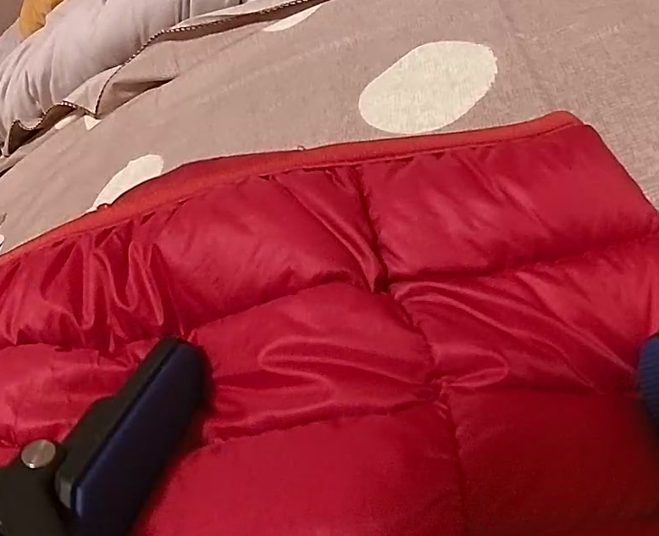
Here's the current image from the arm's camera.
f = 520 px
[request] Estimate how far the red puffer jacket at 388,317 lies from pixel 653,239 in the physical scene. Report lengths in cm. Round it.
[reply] approx. 7 cm
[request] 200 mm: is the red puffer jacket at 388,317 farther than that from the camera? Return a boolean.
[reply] false
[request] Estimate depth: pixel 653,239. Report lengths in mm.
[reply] approx. 106 mm
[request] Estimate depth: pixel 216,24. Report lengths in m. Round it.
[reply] approx. 0.38 m
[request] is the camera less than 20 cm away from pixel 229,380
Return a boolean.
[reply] true
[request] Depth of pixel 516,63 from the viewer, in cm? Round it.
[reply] approx. 20 cm
